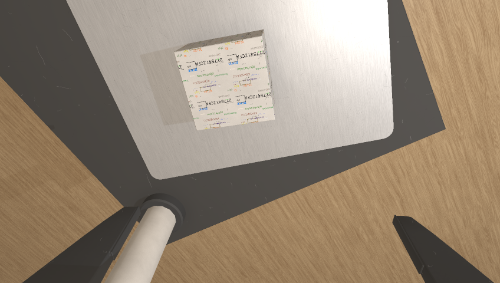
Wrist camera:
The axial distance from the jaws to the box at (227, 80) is 28cm.
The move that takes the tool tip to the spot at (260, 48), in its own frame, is 1cm to the left, 2cm up and 28cm forward.
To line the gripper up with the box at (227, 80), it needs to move 5cm to the left.
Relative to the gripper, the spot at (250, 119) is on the left.
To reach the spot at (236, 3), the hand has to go left.
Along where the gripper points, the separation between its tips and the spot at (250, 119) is 28cm.
